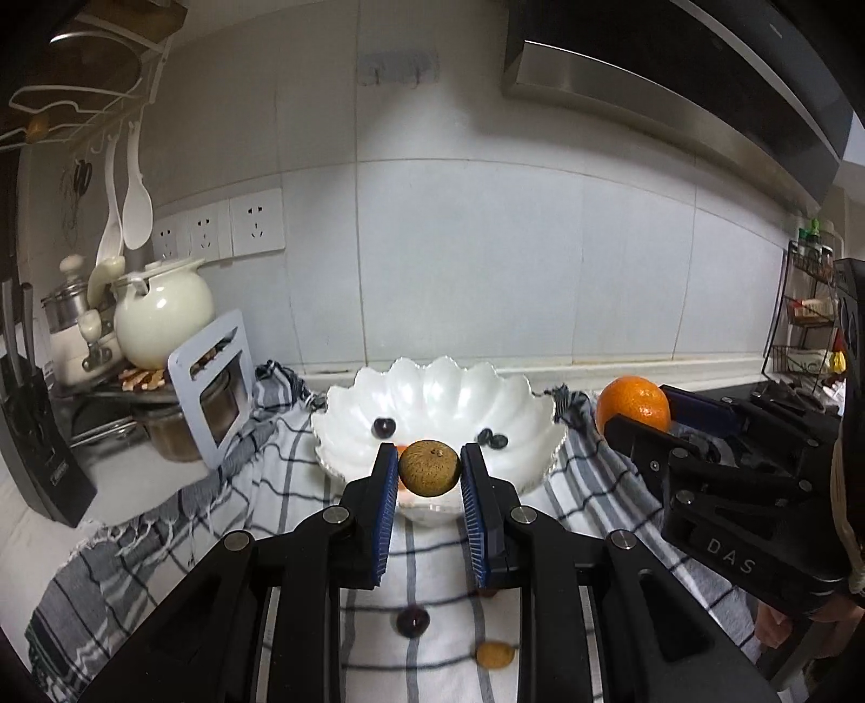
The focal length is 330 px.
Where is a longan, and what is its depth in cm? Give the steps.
Position in the image: (430, 467)
Edges: (429, 439), (429, 497)
Size in pixels = 497 - 439 = 58 px
True size ≈ 2.1 cm
Distance = focal length × true size / size in pixels = 330 × 2.1 / 58 = 11.9 cm
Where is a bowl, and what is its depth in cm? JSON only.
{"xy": [432, 390], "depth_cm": 48.1}
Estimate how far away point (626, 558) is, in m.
0.053
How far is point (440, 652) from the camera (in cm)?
18.3
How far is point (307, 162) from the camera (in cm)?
37.1
